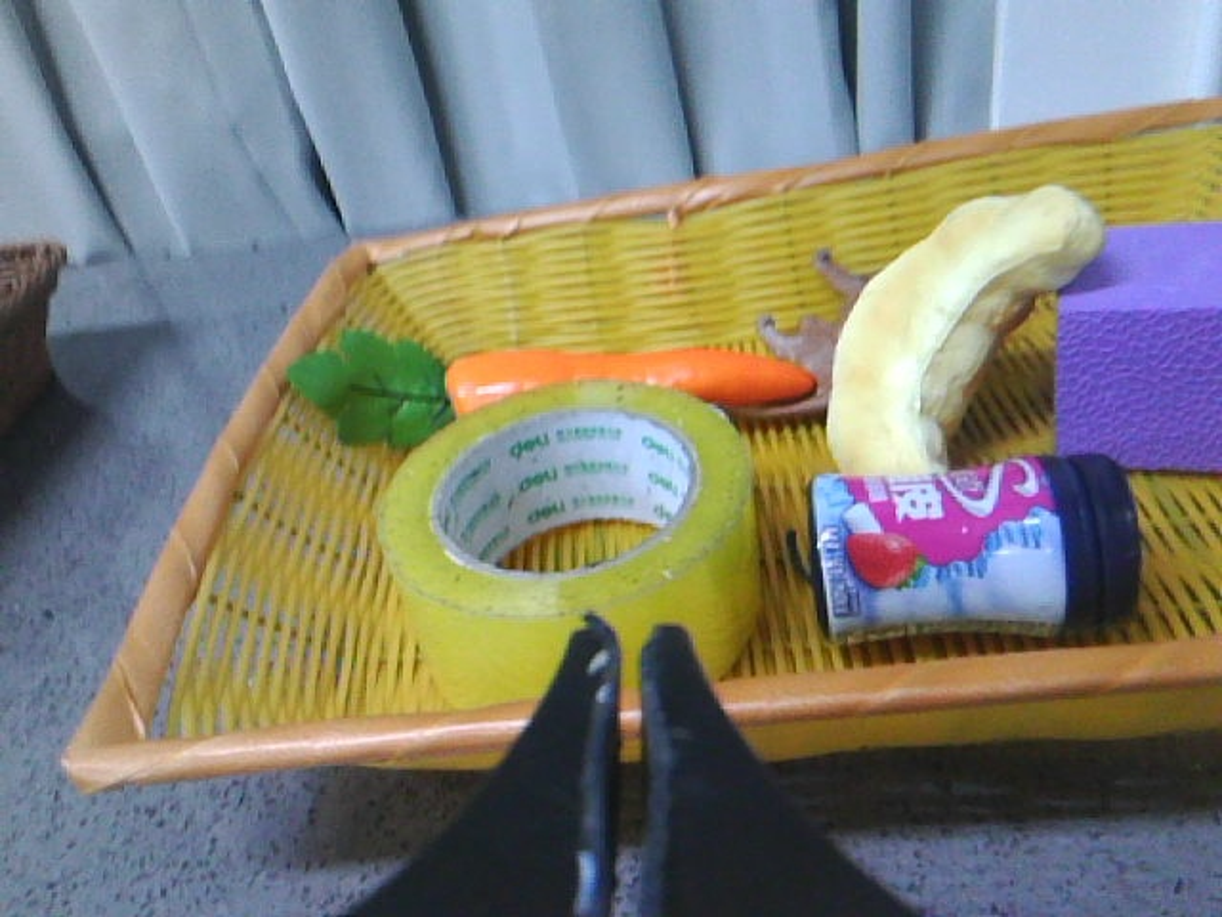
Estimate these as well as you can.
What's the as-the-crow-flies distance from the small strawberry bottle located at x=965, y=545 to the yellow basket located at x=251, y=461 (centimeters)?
21.9 centimeters
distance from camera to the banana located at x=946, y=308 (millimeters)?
305 millimeters
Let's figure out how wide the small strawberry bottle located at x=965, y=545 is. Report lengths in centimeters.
4.3 centimeters
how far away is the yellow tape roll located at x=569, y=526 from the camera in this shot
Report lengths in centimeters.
33.6 centimeters
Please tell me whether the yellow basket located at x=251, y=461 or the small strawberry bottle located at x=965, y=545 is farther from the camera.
the yellow basket
